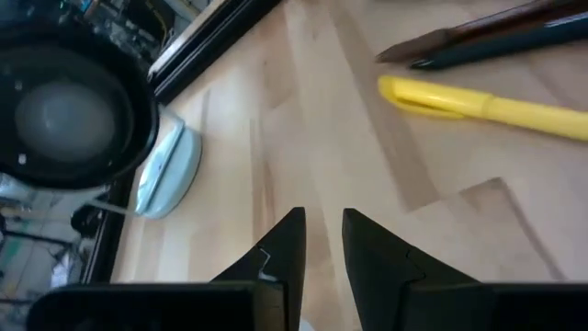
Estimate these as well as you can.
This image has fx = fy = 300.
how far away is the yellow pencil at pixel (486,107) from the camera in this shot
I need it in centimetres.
About 13 cm.
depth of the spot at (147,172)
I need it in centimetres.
About 33 cm.
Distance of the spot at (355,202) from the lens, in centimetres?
About 16 cm.
